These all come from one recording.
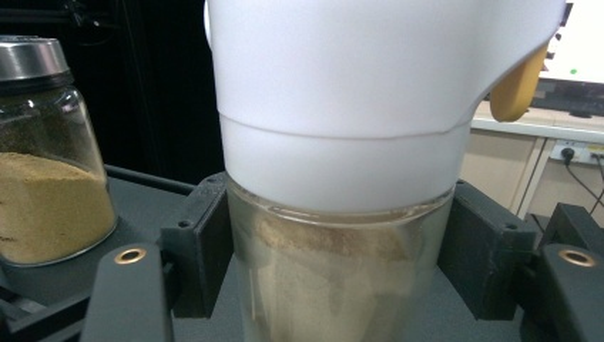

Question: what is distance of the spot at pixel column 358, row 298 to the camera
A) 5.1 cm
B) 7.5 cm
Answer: B

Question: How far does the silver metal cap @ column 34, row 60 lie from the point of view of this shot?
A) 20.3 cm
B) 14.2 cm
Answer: A

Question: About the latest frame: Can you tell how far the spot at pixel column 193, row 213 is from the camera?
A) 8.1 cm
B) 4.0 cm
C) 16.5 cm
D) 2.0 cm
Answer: A

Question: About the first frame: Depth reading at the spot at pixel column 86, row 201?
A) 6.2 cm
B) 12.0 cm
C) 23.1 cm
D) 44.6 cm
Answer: C

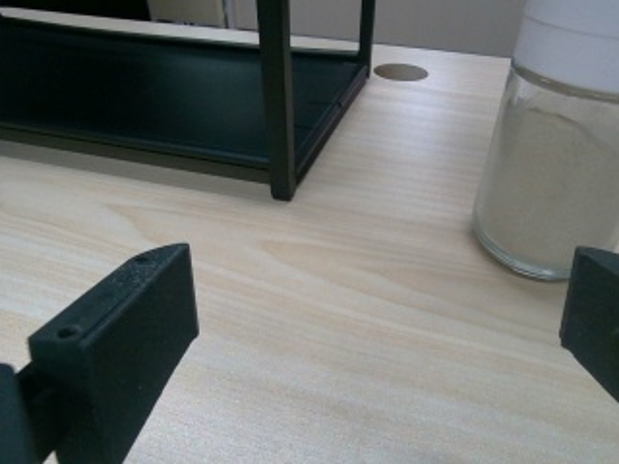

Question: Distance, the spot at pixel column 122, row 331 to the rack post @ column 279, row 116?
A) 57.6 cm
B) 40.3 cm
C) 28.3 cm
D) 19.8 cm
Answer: D

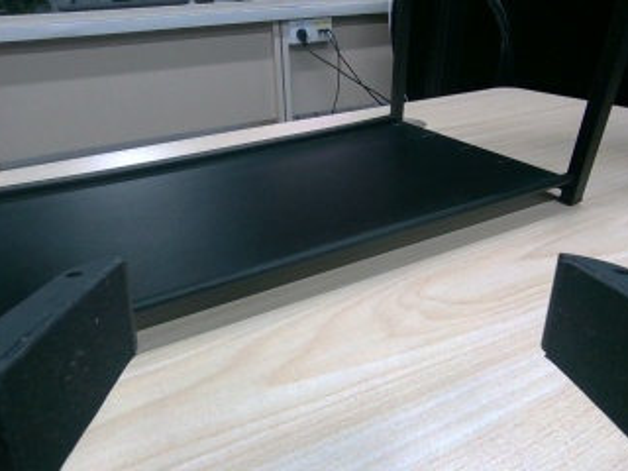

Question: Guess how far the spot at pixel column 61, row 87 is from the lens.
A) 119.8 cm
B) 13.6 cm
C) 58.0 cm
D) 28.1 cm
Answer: A

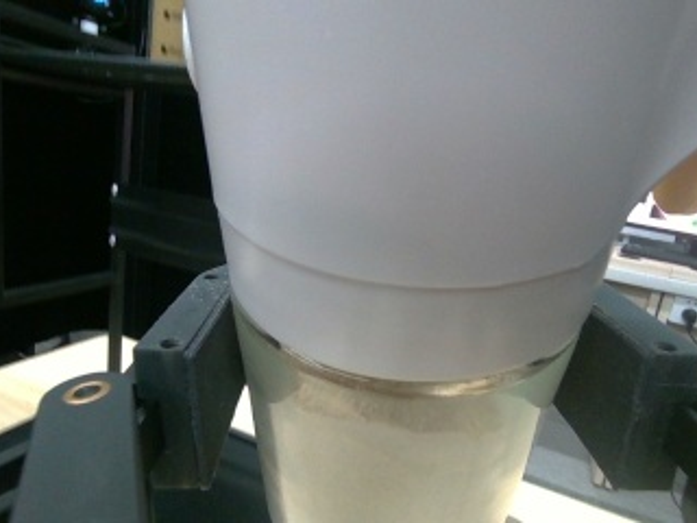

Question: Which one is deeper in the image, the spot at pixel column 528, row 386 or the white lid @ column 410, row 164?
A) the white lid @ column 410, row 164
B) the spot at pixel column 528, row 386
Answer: B

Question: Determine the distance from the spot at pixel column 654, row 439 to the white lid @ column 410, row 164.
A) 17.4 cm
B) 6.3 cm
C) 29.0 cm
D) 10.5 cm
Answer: B

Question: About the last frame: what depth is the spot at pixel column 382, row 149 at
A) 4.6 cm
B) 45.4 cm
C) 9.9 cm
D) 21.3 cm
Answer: A

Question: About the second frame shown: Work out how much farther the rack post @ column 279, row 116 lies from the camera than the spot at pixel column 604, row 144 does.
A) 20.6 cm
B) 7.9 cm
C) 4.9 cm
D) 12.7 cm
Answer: B

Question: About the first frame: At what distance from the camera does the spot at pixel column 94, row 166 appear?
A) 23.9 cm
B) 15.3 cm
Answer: A

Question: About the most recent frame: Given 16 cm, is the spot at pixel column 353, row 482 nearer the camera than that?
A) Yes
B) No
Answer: A

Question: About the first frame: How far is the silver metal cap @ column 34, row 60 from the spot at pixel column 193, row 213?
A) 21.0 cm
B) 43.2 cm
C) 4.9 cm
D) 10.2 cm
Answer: A

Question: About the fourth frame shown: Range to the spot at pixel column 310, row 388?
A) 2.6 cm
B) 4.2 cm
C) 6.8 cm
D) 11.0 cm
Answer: C

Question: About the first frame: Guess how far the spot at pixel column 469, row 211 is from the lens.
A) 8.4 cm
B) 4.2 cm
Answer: A

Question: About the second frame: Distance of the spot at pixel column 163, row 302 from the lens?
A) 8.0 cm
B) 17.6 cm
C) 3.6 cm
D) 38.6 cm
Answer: A

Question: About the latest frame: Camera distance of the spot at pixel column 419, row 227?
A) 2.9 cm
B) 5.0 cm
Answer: B

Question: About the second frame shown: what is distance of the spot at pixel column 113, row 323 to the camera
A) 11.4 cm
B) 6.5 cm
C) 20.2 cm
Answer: B

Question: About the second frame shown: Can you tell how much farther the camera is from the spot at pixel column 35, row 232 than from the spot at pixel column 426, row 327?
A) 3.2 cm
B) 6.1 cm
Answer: B

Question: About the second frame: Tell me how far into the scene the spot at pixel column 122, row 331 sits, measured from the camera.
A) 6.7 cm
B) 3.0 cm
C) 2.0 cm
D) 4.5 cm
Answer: A

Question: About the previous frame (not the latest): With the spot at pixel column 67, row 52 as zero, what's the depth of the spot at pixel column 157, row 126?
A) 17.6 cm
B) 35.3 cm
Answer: A

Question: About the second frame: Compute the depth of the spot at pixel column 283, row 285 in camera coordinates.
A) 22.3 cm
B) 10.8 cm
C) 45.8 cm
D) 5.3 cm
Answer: A

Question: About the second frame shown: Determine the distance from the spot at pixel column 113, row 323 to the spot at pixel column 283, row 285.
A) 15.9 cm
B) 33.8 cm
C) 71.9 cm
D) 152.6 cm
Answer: A

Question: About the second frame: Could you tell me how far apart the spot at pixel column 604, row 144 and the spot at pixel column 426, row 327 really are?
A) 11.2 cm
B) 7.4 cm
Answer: A

